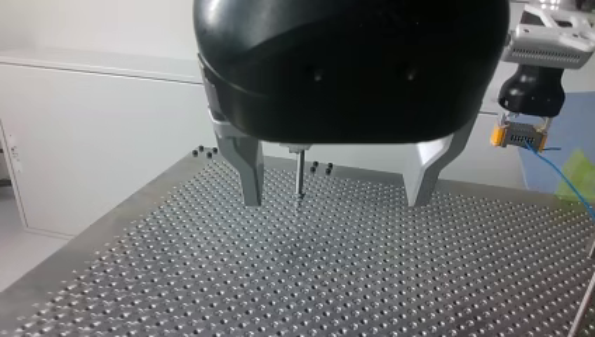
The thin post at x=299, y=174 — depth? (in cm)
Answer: 69.1 centimeters
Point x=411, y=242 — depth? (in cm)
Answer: 59.8 centimeters
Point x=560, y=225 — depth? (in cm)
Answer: 66.9 centimeters
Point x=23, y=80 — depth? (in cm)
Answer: 148.8 centimeters
